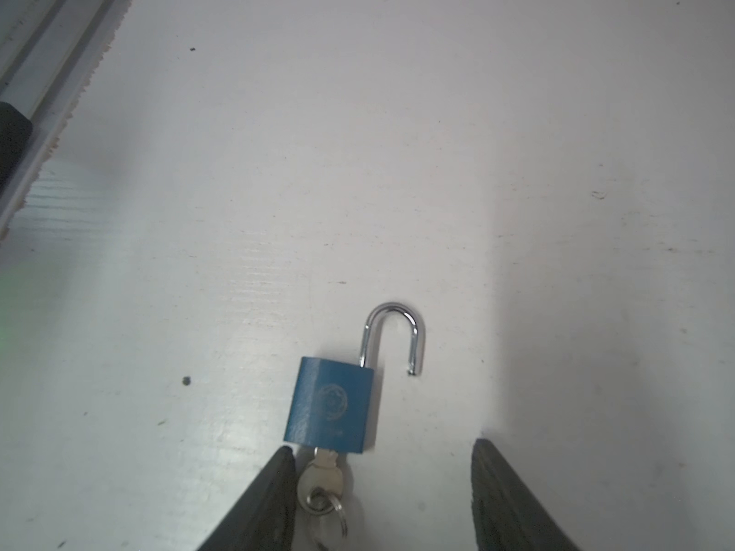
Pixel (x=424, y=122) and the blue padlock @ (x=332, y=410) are 5.1 in apart.
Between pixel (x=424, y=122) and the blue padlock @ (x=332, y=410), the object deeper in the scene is pixel (x=424, y=122).
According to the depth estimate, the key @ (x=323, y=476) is 3.6 in from the camera.
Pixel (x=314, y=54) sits 7.0 in from the camera.
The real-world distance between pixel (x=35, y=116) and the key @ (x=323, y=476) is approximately 8.4 in.
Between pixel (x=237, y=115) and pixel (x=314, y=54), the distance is 2.2 in.
